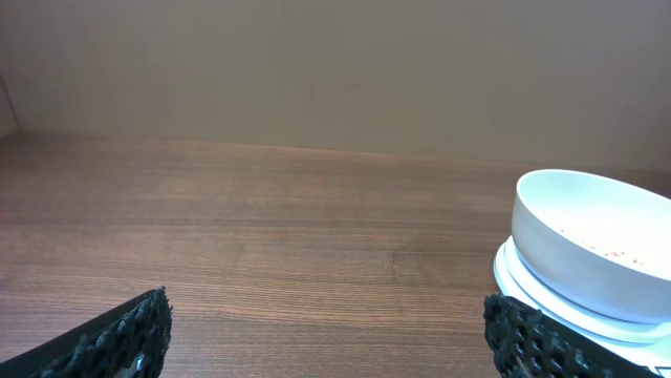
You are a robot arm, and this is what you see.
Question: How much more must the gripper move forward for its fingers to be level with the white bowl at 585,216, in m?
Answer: 0.244 m.

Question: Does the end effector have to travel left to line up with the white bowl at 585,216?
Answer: No.

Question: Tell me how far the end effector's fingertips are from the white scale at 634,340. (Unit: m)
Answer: 0.304 m.

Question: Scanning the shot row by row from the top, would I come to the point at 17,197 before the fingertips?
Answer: Yes.

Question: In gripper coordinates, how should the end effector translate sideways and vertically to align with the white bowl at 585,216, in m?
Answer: Right by 0.269 m, down by 0.114 m.

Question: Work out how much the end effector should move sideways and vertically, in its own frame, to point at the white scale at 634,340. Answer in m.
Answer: Right by 0.236 m, down by 0.151 m.

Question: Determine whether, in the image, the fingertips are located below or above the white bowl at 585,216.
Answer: Below.

